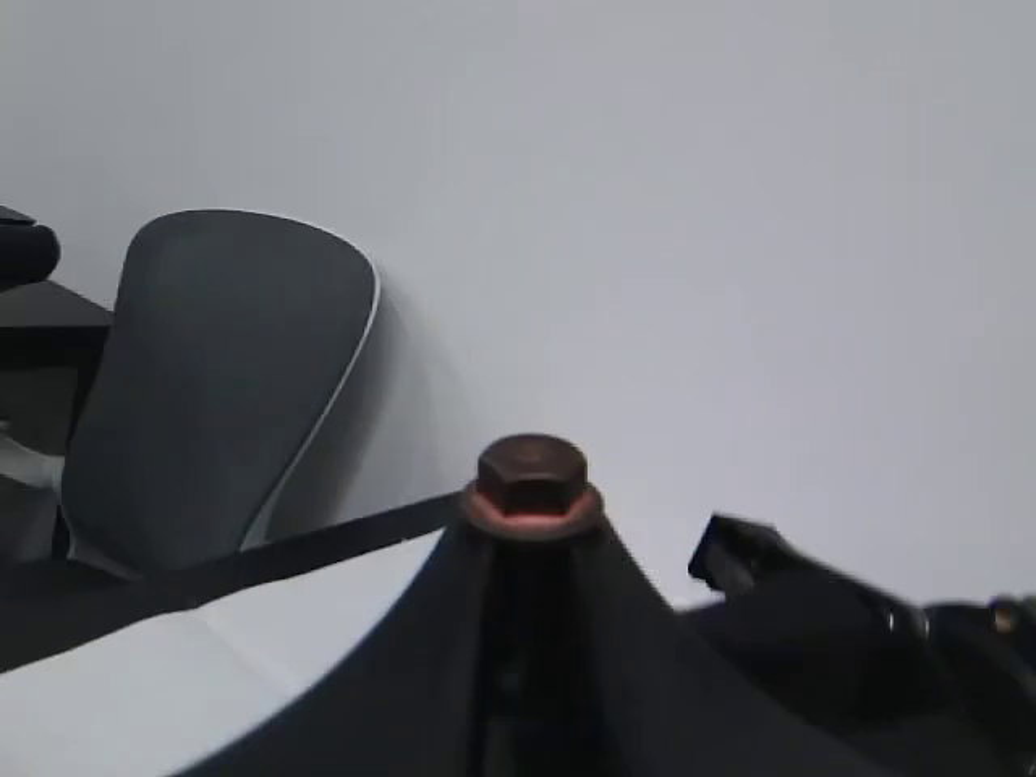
Operator: What's the distance from my viewpoint to the bolt at (530, 473)? A rough figure will do. Don't use digits.
Robot: One hundred two millimetres.
Operator: Let's figure out how wide the bolt at (530, 473) is. A rough figure will do. Don't use digits.
Robot: Fifteen millimetres.
